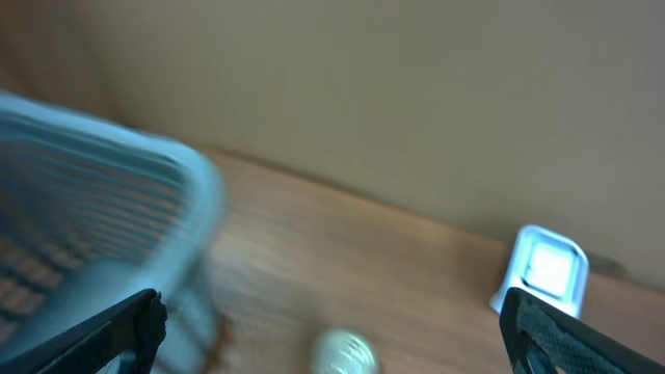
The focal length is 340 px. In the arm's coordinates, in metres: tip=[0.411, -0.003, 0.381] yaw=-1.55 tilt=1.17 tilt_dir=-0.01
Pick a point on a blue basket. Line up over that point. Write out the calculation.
Blue basket: at (111, 192)
Going straight down, the gripper lands: below the picture
Offset right in the picture: about -0.218 m
Offset up in the picture: about 0.187 m
Picture right, in the arm's axes = (cos(yaw), sin(yaw)) = (cos(-1.55), sin(-1.55)) = (0.021, -1.000)
Picture up, in the arm's axes = (-sin(yaw), cos(yaw)) = (1.000, 0.021)
Move = offset right * picture right + offset up * picture up = -0.218 * (0.021, -1.000) + 0.187 * (1.000, 0.021) = (0.182, 0.222) m
Target = tip + move = (0.411, -0.003) + (0.182, 0.222) = (0.593, 0.219) m
Distance to move = sqrt(0.182^2 + 0.222^2) = 0.287 m
Lined up before moving (within 0.02 m)? 0.287 >= 0.02, so no
